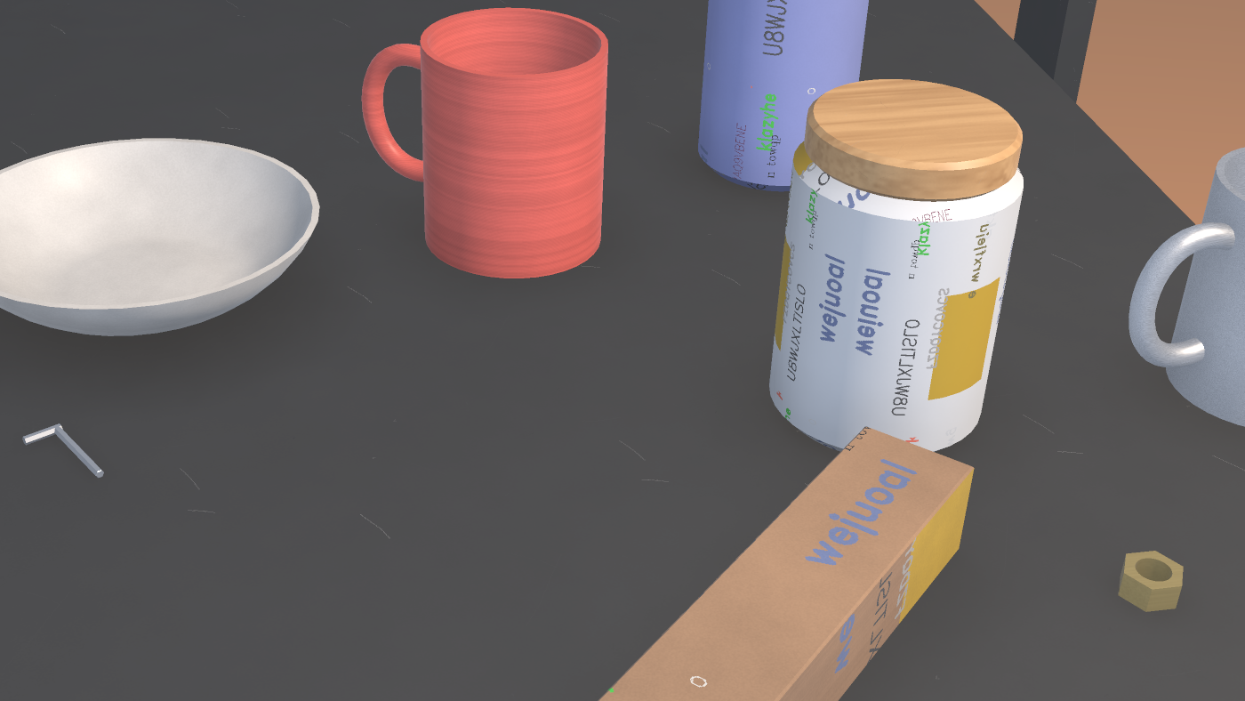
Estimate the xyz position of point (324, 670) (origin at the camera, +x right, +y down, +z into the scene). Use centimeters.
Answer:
(-9.4, 10.1, 52.0)

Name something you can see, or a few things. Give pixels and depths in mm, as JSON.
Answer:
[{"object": "hex key", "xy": [68, 442], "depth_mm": 613}, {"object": "mug", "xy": [1206, 303], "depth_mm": 655}]

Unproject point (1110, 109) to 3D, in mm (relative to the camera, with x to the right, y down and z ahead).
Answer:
(768, -379, 2589)

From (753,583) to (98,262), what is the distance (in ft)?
1.20

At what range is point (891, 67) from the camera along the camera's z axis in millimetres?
970

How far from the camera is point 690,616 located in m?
0.49

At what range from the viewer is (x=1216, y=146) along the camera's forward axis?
2.49 meters

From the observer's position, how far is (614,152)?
2.802ft

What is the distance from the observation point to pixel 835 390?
2.015ft

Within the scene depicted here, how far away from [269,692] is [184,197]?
1.044ft

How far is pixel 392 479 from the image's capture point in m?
0.61

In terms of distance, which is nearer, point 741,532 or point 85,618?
point 85,618

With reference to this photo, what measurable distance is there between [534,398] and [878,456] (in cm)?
15.3

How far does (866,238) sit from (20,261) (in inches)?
14.62

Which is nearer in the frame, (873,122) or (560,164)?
(873,122)

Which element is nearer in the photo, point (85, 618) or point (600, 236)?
point (85, 618)

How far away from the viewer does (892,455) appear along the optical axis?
56.8 centimetres

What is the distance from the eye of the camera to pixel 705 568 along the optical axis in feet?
1.87
